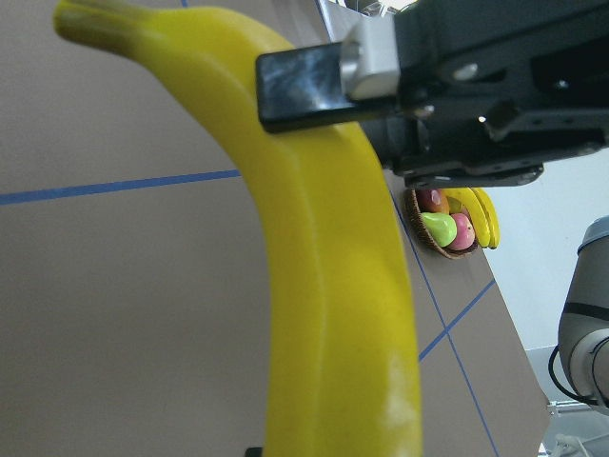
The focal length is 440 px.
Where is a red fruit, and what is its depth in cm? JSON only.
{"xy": [466, 235], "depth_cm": 98.0}
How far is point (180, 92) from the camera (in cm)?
15.2
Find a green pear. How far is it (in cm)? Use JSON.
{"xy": [441, 224], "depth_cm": 94.6}
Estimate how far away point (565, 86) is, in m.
0.12
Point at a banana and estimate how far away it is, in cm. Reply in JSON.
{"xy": [343, 387], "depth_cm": 12.1}
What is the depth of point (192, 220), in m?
0.54
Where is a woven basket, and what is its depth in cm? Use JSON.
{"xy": [413, 211], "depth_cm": 94.9}
